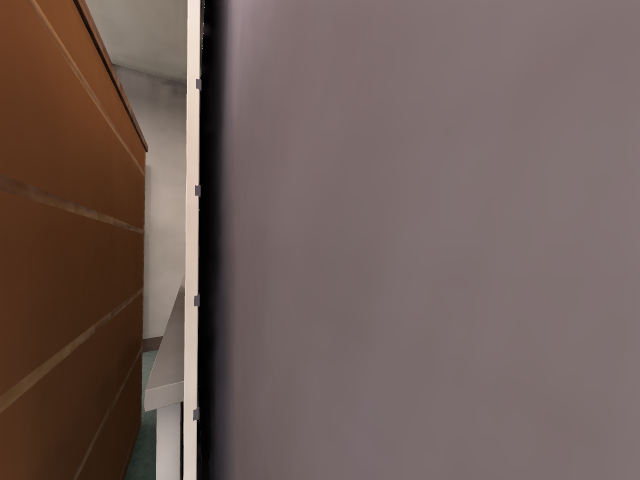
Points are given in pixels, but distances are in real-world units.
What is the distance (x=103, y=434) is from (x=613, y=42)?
126.7 centimetres

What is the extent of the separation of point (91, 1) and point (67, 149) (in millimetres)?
2228

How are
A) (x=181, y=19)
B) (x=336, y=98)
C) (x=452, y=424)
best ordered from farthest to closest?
(x=181, y=19), (x=336, y=98), (x=452, y=424)

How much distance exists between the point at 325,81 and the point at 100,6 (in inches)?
112.17

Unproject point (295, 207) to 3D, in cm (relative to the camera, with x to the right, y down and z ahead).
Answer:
(-1.7, -2.3, 16.5)

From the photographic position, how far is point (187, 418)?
391mm

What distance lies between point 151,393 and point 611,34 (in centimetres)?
62.5

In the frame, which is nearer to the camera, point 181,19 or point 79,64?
point 79,64

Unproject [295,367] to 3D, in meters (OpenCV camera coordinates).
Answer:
(-0.017, 0.090, 0.163)

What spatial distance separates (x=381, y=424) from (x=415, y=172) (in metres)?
0.09

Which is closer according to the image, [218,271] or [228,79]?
[228,79]

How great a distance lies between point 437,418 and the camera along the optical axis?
0.07 meters

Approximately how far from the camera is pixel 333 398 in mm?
119

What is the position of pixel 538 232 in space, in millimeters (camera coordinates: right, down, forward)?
(46, -2, 49)

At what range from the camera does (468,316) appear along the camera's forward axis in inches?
2.41

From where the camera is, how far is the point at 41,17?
1.452 feet

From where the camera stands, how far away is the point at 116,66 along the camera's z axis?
228.9 cm

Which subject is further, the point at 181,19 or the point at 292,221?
the point at 181,19

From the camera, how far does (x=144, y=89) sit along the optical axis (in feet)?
7.85

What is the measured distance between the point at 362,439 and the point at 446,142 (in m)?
0.12

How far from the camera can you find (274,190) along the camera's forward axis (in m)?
0.21

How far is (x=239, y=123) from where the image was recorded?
0.37 metres

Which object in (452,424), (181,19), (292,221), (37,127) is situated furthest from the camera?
(181,19)
